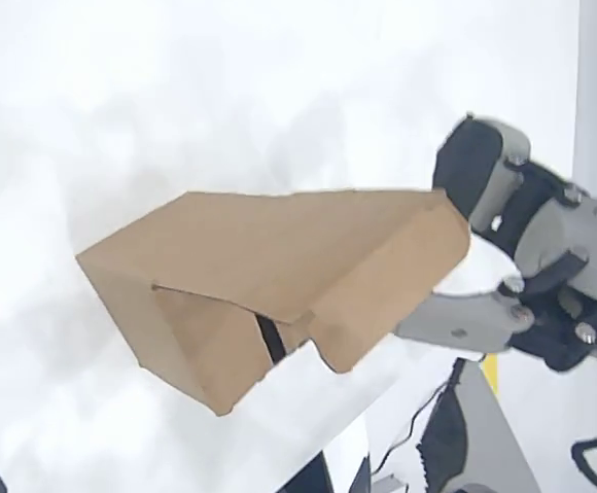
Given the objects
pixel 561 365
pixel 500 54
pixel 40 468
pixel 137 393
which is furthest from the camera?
pixel 500 54

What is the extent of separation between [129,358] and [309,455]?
0.208 meters

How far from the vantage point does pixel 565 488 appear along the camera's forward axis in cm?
288.9

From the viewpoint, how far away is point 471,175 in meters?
0.298

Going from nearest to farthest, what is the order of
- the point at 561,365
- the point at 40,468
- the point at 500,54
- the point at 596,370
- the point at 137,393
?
1. the point at 561,365
2. the point at 40,468
3. the point at 137,393
4. the point at 500,54
5. the point at 596,370

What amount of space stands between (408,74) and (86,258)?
29.7 centimetres

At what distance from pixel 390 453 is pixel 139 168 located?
156.1 cm

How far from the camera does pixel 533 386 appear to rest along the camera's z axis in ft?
7.608

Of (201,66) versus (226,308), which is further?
(201,66)

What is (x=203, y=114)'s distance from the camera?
0.956 ft

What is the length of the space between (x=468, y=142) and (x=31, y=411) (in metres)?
0.276

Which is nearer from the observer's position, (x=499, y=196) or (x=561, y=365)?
(x=561, y=365)

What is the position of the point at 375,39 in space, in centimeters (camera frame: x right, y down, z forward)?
(5.2, -14.3, 39.0)

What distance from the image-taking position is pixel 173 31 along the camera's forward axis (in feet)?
0.892

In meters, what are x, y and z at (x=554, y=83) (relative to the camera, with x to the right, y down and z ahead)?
(0.271, -0.170, 0.610)

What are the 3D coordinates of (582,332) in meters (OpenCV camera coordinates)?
(0.109, 0.034, 0.205)

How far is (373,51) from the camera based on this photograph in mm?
390

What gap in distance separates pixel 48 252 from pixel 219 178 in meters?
0.113

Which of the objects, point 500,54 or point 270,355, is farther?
point 500,54

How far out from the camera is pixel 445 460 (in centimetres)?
9.9

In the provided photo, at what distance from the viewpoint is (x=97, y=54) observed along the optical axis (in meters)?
0.243

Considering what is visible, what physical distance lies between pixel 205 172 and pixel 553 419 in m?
2.782

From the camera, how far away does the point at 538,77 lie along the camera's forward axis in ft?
1.908
